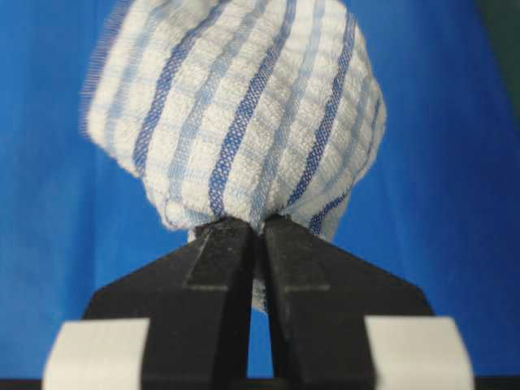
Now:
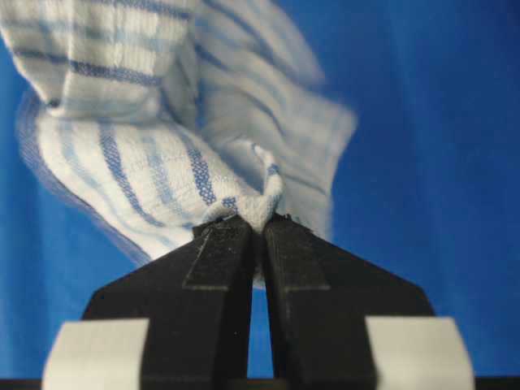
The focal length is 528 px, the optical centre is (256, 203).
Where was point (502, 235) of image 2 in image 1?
[483, 338]
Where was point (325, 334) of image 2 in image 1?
on the gripper
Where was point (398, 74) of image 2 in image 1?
[397, 198]
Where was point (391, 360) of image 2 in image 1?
on the gripper
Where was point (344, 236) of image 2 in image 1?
hidden
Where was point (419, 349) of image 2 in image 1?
on the gripper
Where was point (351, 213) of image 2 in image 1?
hidden
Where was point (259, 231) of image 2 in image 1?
moved
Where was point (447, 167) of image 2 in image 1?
[436, 277]
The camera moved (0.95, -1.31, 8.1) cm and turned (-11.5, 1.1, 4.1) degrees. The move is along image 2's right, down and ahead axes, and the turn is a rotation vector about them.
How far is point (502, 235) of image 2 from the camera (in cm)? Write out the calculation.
In image 1: (483, 338)
Lens distortion: small
With the camera's turn undone = (483, 338) rotated by (11.5, -1.1, -4.1) degrees = (470, 213)
Parallax in x = 470 - 502 = -32 px
Pixels from centre = 470 - 256 = 214 px
Depth = (focal length * move right - pixels from centre * move ahead) / parallax = (528 * 0.95 - 214 * 8.1) / (-32) = (501.6 - 1733.4) / (-32) = -1231.8 / (-32) = 38.5 cm
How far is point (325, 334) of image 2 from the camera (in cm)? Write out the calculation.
In image 1: it moves with the camera, so can't triangulate
Depth ≈ 7.9 cm
